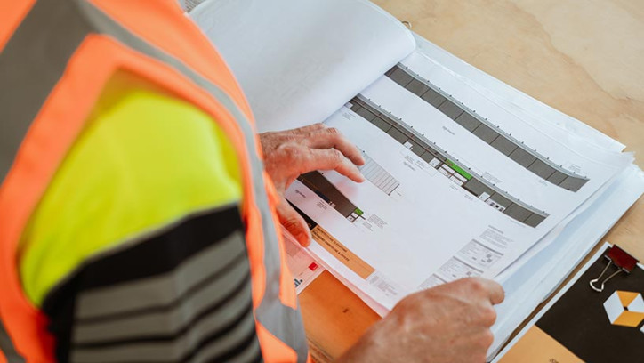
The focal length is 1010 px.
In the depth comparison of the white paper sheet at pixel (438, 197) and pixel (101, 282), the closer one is pixel (101, 282).
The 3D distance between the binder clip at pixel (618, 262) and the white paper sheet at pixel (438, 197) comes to 7.8 inches.
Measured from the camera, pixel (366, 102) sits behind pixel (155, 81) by 22.3 inches.
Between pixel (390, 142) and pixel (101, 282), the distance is 22.6 inches.
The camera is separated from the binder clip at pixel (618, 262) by 41.1 inches.
